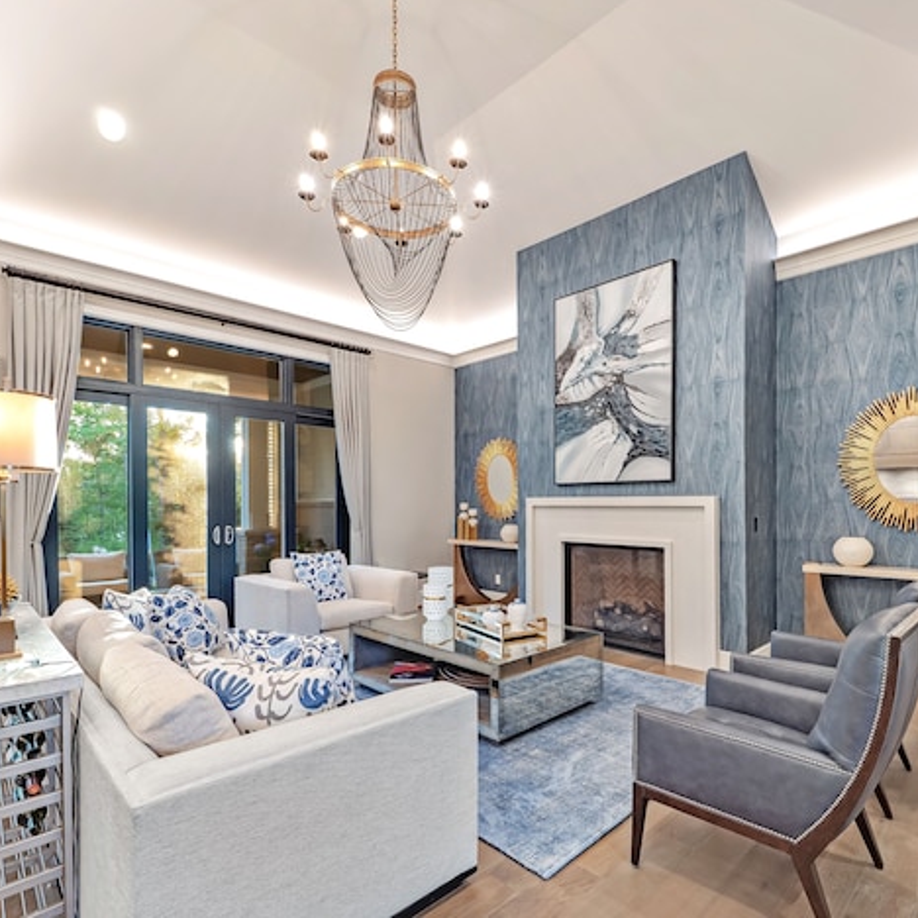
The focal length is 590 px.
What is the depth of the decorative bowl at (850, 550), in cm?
401.2
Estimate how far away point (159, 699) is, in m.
1.494
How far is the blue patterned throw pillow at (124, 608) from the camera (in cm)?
271.1
